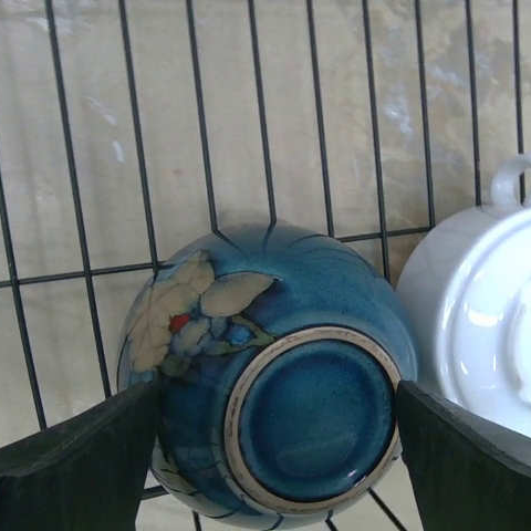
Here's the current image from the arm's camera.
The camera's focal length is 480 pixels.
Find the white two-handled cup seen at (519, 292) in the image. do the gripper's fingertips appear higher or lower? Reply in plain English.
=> In the image, the gripper's fingertips appear lower than the white two-handled cup seen at (519, 292).
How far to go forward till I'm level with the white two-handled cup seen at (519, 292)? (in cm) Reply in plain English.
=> To be level with the white two-handled cup seen at (519, 292), the gripper must still advance 4.7 centimetres.
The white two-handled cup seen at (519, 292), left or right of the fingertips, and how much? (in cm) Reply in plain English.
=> The lateral offset of the white two-handled cup seen at (519, 292) from the gripper fingertips is 9.4 centimetres to the right.
